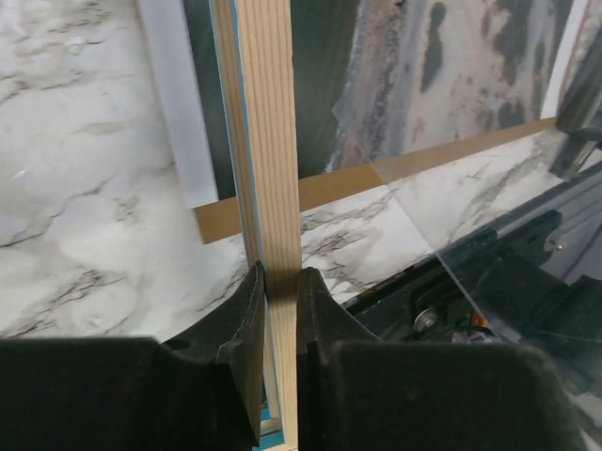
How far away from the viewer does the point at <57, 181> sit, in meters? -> 0.162
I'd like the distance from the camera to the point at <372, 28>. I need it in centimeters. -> 19.3
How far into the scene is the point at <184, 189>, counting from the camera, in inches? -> 7.3
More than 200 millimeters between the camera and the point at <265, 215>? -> no
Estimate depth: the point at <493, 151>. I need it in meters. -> 0.294
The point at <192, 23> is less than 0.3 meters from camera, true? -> yes
